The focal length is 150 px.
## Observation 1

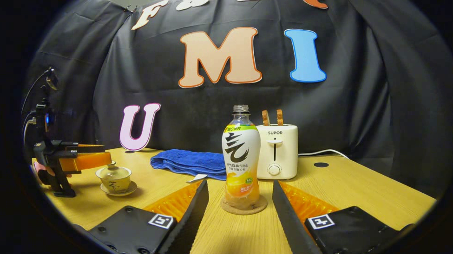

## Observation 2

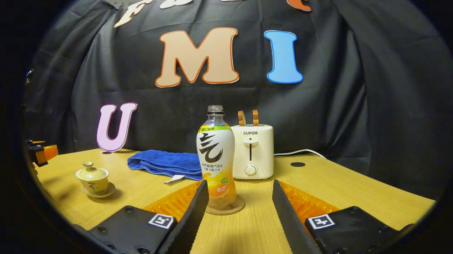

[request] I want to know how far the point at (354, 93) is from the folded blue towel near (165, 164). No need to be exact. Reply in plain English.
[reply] Close to 0.96 meters.
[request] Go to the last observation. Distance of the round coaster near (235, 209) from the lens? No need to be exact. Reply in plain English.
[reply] 0.25 meters from the camera.
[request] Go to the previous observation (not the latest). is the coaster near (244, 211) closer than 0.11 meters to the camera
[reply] no
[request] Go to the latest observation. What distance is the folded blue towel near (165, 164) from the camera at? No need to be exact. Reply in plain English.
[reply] 0.48 meters or so.
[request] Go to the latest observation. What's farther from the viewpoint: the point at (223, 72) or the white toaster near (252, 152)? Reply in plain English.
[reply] The point at (223, 72) is deeper.
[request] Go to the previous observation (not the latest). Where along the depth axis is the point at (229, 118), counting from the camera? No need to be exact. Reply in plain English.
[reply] About 0.69 meters from the camera.
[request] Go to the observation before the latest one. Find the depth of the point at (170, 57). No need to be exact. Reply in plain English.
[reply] Roughly 0.70 meters from the viewpoint.
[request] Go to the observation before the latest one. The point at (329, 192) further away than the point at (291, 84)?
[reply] no
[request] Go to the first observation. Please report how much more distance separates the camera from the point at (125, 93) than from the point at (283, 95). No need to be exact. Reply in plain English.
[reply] About 0.22 meters further away.
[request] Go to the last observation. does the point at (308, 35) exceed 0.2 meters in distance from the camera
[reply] yes
